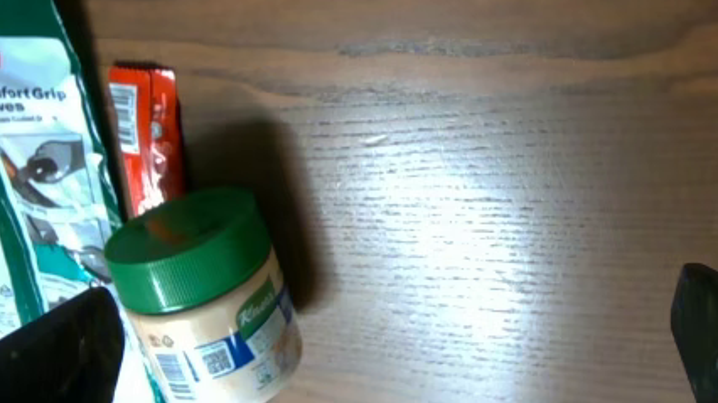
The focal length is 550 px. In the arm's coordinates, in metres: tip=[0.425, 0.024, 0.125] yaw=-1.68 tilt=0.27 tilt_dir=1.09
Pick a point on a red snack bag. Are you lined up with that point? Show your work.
Red snack bag: at (142, 85)
Spot straight below the gripper: (468, 105)
Error right in the image: about -0.150 m
Error up in the image: about 0.000 m
Image right, in the arm's axes = (cos(yaw), sin(yaw)) = (cos(-1.68), sin(-1.68)) = (-0.109, -0.994)
Image up, in the arm's axes = (-sin(yaw), cos(yaw)) = (0.994, -0.109)
Move = error right * image right + error up * image up = -0.150 * (-0.109, -0.994) + 0.000 * (0.994, -0.109) = (0.016, 0.149) m
Target = tip + move = (0.425, 0.024) + (0.016, 0.149) = (0.441, 0.173) m
Distance to move = sqrt(0.016^2 + 0.149^2) = 0.150 m
Lined up (within 0.02 m)? 0.150 >= 0.02, so no
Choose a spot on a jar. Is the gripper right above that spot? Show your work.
Jar: at (191, 255)
Spot straight below the gripper: (468, 105)
Error right in the image: about -0.098 m
Error up in the image: about -0.053 m
Image right, in the arm's axes = (cos(yaw), sin(yaw)) = (cos(-1.68), sin(-1.68)) = (-0.109, -0.994)
Image up, in the arm's axes = (-sin(yaw), cos(yaw)) = (0.994, -0.109)
Move = error right * image right + error up * image up = -0.098 * (-0.109, -0.994) + (-0.053) * (0.994, -0.109) = (-0.042, 0.103) m
Target = tip + move = (0.425, 0.024) + (-0.042, 0.103) = (0.383, 0.127) m
Distance to move = sqrt((-0.042)^2 + 0.103^2) = 0.111 m
Lined up (within 0.02 m)? 0.111 >= 0.02, so no
